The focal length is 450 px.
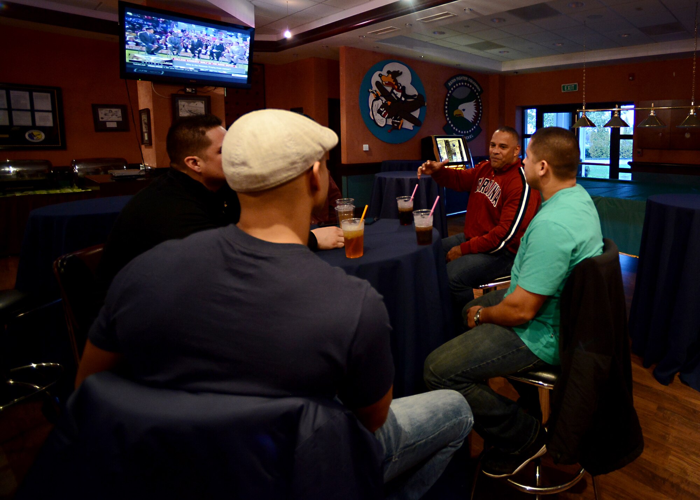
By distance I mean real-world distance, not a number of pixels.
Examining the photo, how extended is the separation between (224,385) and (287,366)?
0.10m

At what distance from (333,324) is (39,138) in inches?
282

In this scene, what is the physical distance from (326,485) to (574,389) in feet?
3.11

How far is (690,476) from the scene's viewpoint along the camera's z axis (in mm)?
1724

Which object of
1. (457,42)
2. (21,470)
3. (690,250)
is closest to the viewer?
(21,470)

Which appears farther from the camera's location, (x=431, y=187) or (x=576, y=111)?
(x=576, y=111)

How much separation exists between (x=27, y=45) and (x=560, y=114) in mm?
9988

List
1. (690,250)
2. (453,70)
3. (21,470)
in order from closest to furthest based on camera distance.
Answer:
1. (21,470)
2. (690,250)
3. (453,70)

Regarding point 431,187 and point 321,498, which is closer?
point 321,498

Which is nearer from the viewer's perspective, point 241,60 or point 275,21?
point 241,60

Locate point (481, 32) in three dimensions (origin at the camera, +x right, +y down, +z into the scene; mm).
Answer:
(1973, -3268, 6688)

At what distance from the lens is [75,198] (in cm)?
498

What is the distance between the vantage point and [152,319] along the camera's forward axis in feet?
2.41

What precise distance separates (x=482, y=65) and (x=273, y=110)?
915 centimetres

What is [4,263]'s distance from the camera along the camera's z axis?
16.1 ft

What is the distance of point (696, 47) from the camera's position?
23.0 feet

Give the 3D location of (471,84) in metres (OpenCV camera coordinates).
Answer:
(2.59, -3.51, 9.45)

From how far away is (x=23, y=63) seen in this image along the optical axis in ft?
19.5

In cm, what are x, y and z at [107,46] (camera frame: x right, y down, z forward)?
(-357, -300, 657)

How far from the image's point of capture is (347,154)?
7.24 m

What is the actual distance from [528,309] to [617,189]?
4032mm

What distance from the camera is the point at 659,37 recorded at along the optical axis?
23.3 feet

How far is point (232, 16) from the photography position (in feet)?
17.2
